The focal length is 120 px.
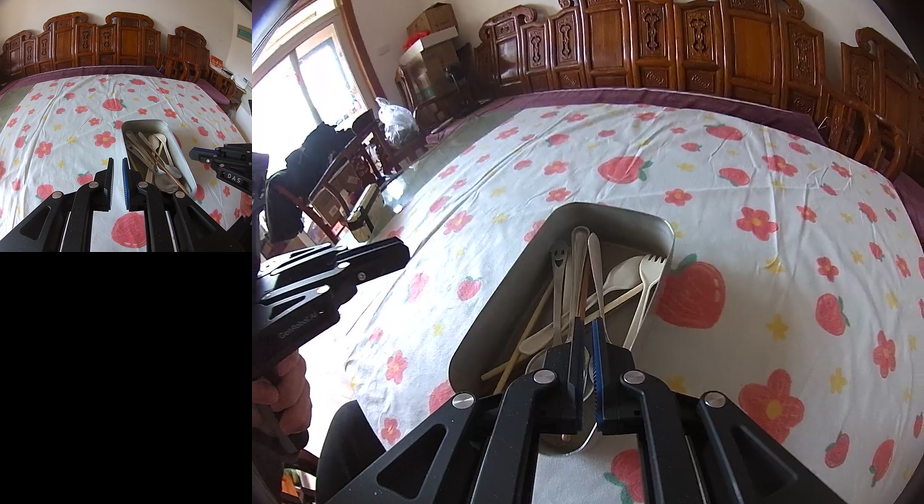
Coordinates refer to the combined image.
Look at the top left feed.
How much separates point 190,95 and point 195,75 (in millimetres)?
392

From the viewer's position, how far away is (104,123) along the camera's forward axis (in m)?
0.349

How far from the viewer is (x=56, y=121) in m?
0.336

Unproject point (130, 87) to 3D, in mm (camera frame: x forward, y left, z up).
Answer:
(535, -24, 179)

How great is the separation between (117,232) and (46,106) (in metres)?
0.470

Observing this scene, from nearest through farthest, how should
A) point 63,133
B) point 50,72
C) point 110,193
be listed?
point 110,193 → point 63,133 → point 50,72

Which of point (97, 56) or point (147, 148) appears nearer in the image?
point (147, 148)

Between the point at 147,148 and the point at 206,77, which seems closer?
the point at 147,148

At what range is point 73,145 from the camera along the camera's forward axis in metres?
0.281

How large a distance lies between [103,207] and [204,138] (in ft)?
1.345

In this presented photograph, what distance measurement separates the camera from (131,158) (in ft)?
0.864

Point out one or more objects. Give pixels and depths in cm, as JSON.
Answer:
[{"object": "metal tray", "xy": [176, 153], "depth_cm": 25.3}, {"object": "tablecloth", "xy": [72, 120], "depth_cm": 34.5}]

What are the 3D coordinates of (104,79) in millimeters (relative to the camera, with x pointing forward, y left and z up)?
(579, 110, 242)

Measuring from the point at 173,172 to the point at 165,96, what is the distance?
1.218 feet

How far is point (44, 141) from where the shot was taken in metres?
0.275

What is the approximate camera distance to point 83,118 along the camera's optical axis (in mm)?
356

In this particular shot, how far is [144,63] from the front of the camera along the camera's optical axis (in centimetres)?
119.2

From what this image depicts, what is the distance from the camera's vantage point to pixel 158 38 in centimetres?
104.7
